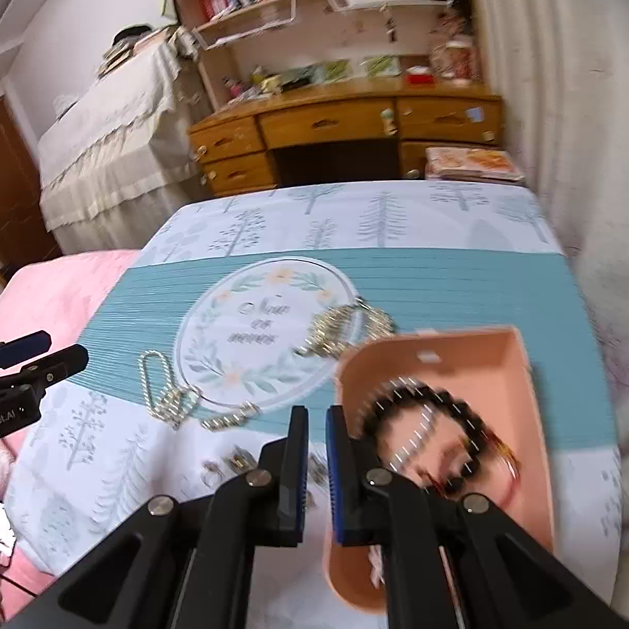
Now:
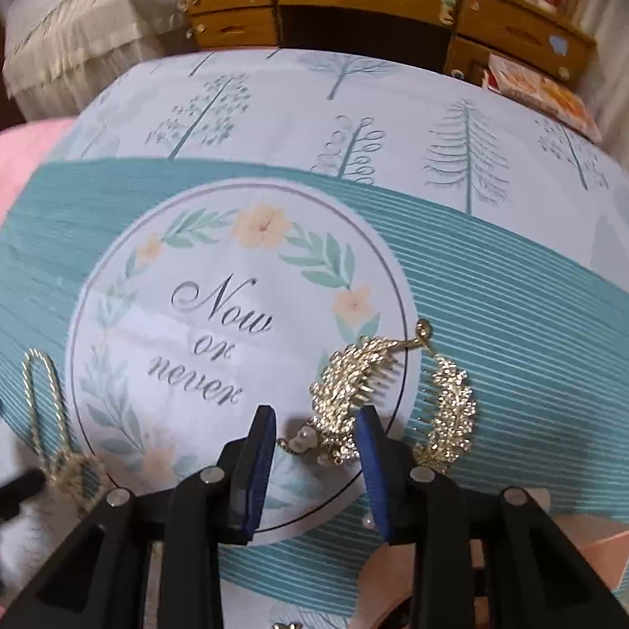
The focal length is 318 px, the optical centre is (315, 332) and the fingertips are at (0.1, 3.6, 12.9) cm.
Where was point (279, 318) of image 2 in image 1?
[292, 306]
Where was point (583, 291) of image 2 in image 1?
[461, 259]
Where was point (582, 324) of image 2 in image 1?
[462, 274]
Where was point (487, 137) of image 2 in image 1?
[394, 208]
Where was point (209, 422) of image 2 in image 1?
[261, 352]
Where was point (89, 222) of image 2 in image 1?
[179, 291]
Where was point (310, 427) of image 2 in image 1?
[309, 341]
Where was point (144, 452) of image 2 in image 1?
[224, 375]
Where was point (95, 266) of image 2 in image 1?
[190, 308]
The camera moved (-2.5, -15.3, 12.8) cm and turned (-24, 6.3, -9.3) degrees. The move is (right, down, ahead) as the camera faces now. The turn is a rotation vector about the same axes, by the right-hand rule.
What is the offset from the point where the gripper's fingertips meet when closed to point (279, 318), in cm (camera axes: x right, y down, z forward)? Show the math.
In image 1: (292, 306)
Lens distortion: small
Without the rotation = (292, 306) rotated by (24, -6.3, 9.3) degrees = (268, 150)
Shift in y = 150 - 318 = -168 px
Pixels from centre = 150 - 332 = -182 px
Depth = (focal length * move down - pixels from centre * move ahead) / shift = (318 * (-15.3) - (-182) * 12.8) / (-168) = (-4865.4 - (-2329.6)) / (-168) = -2535.8 / (-168) = 15.1 cm
Right of the camera = (x - centre x) * depth / focal length = (279 - 315) * 15.1 / 318 = -1.7 cm
Down from the camera = (y - centre y) * depth / focal length = (318 - 332) * 15.1 / 318 = -0.7 cm
From the fingertips = (right, down, depth) - fingertips = (-1.7, -0.7, 15.1) - (0.1, 3.6, 12.9) = (-1.8, -4.3, 2.2) cm
Is that point where the fingertips would close? no
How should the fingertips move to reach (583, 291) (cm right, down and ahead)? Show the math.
In image 1: (461, 259)
Lens distortion: large, but it has little effect on this depth
Without the rotation = (461, 259) rotated by (24, -6.3, 9.3) degrees = (466, 131)
Shift in y = 131 - 291 = -160 px
Pixels from centre = 131 - 332 = -201 px
Depth = (focal length * move down - pixels from centre * move ahead) / shift = (318 * (-15.3) - (-201) * 12.8) / (-160) = (-4865.4 - (-2572.8)) / (-160) = -2292.6 / (-160) = 14.3 cm
Right of the camera ≈ 16.6 cm
Down from the camera ≈ -2.5 cm
From the fingertips = (right, down, depth) - fingertips = (16.6, -2.5, 14.3) - (0.1, 3.6, 12.9) = (16.5, -6.1, 1.4) cm
Is that point where the fingertips would close? no
